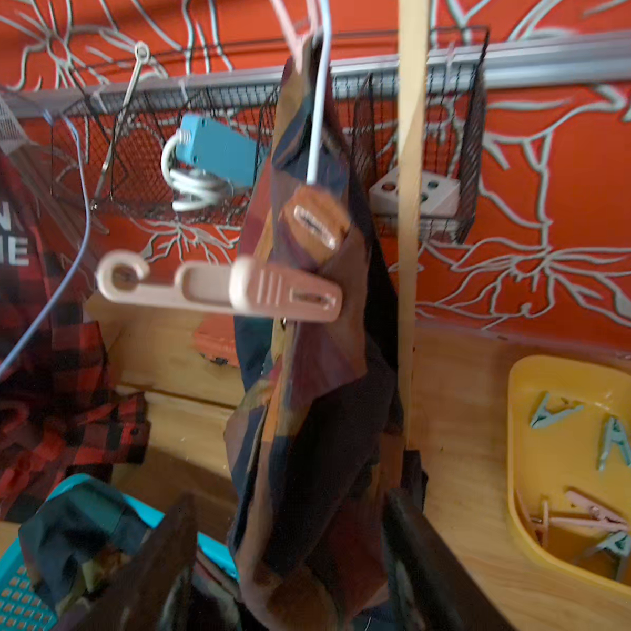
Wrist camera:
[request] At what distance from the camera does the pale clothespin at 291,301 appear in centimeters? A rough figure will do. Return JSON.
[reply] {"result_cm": 10}
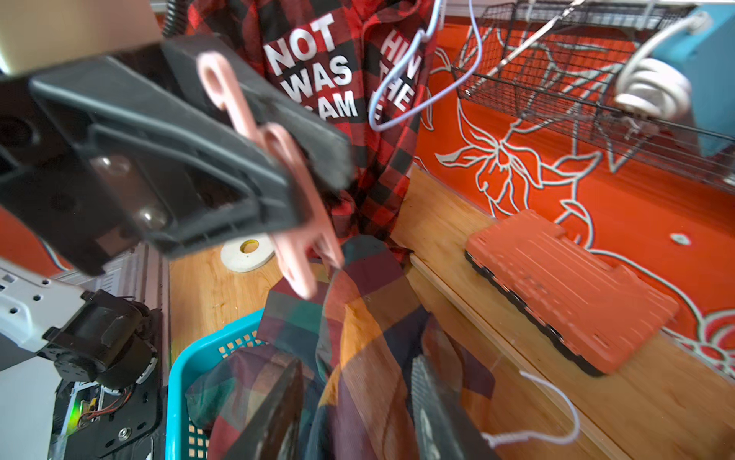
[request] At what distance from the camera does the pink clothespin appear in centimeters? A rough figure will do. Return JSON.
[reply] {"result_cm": 9}
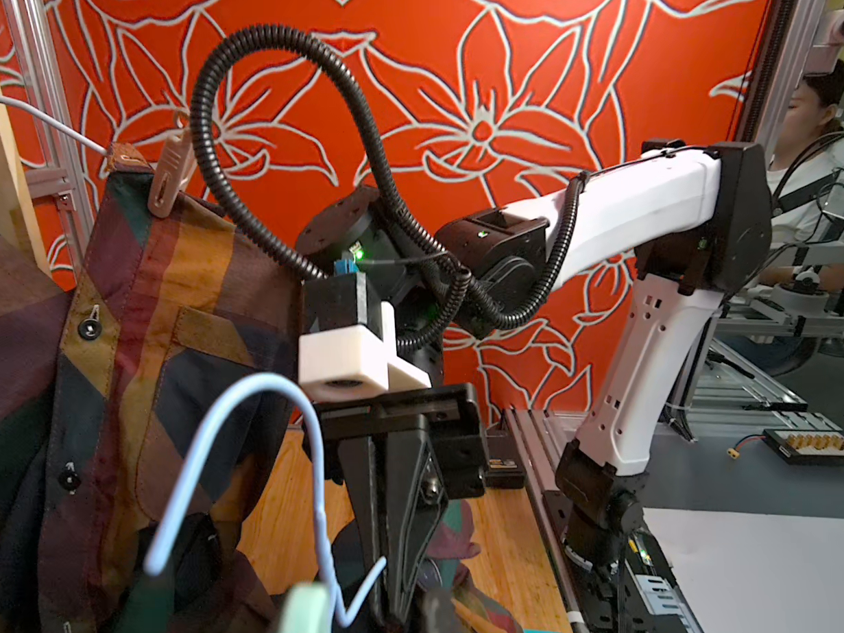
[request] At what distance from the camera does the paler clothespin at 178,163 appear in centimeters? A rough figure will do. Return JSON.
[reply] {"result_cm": 26}
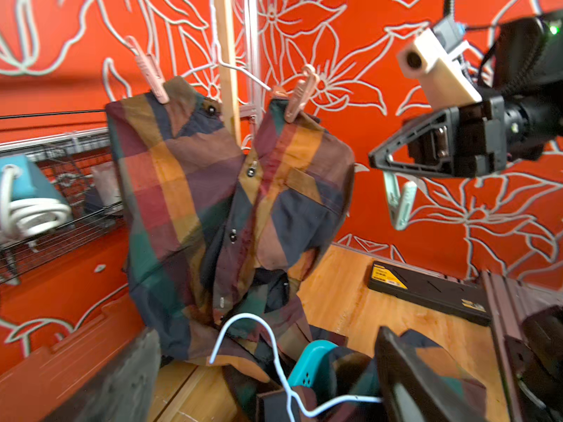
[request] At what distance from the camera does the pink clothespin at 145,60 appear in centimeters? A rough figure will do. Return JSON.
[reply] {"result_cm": 30}
